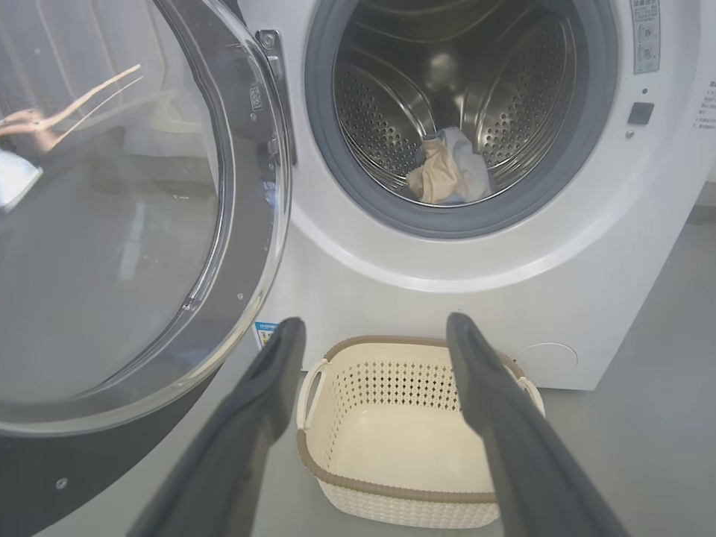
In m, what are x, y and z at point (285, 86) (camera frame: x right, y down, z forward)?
(-0.075, -0.187, 0.377)

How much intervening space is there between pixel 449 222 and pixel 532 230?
10.2cm

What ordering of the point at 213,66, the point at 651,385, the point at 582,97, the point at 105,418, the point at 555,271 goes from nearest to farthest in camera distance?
the point at 105,418, the point at 213,66, the point at 582,97, the point at 555,271, the point at 651,385

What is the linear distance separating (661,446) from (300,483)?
513mm

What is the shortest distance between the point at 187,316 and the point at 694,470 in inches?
25.91

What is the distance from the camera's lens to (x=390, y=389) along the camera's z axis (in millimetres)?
571

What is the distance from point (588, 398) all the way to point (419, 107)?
1.890ft

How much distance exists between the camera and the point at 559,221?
0.420 metres

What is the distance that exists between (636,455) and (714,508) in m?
0.099

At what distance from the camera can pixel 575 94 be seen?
35.5cm

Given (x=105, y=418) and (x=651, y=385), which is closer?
(x=105, y=418)

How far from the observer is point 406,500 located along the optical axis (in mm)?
354

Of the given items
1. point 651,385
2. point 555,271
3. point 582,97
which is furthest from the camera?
point 651,385

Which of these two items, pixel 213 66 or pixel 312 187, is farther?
pixel 312 187

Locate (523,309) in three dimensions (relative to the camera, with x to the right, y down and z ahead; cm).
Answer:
(22.4, 5.6, 48.2)

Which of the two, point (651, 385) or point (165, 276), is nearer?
point (165, 276)

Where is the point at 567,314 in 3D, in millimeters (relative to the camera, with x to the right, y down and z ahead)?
(282, 63, 474)

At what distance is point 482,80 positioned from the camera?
0.618 metres

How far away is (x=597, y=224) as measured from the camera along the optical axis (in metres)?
0.407

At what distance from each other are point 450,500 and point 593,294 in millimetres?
305

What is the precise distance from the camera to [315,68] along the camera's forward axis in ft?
1.201

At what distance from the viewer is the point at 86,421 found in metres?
0.173

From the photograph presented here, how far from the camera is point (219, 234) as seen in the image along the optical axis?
327mm
